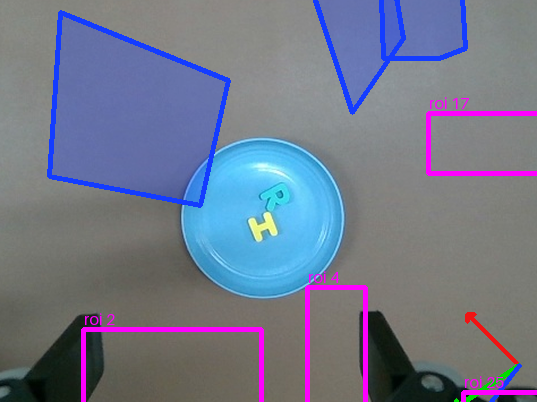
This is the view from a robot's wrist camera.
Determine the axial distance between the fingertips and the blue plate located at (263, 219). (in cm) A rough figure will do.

about 38 cm

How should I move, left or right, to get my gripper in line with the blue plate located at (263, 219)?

right

